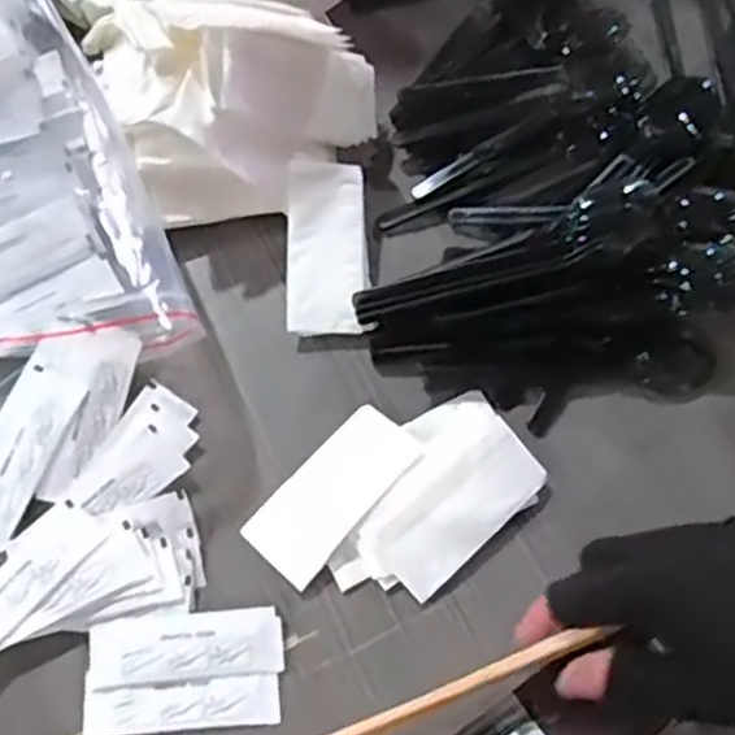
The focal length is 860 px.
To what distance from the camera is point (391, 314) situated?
48.6 cm

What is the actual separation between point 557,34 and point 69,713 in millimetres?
486

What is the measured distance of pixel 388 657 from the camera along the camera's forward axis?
42.5cm

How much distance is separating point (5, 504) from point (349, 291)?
213 millimetres

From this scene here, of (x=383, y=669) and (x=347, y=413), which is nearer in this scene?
(x=383, y=669)

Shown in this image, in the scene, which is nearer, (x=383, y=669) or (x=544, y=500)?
(x=383, y=669)

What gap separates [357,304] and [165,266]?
108mm

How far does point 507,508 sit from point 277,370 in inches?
5.77

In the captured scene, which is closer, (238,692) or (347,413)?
(238,692)

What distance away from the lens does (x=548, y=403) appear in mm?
480

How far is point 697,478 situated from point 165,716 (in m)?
0.295

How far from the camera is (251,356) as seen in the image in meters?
0.488

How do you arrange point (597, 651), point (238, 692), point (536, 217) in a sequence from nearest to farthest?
1. point (597, 651)
2. point (238, 692)
3. point (536, 217)

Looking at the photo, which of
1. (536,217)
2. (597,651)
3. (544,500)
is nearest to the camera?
(597,651)

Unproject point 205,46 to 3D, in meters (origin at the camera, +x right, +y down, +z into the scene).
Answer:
(-0.086, -0.170, 0.451)

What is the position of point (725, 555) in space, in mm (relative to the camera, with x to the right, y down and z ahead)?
(157, 82, 384)

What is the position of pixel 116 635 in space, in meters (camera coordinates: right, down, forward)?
(-0.122, 0.130, 0.421)

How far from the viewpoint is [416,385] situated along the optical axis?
477mm

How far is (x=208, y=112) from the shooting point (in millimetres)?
450

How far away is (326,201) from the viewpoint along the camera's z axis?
0.493 m

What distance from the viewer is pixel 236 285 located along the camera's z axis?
1.650ft

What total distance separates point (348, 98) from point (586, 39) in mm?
178

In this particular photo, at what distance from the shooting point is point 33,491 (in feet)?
1.447
